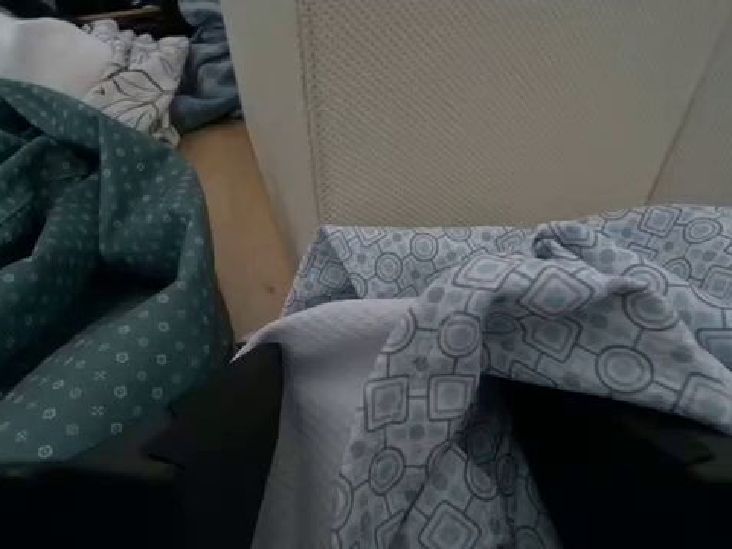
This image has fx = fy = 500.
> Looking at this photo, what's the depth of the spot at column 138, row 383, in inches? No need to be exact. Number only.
6
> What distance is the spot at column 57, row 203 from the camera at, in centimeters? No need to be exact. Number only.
22
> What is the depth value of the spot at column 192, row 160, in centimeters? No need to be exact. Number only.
38
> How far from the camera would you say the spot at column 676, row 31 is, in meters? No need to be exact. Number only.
0.17
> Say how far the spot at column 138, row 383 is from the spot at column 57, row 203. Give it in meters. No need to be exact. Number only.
0.12
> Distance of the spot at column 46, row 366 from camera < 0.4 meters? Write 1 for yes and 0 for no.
1
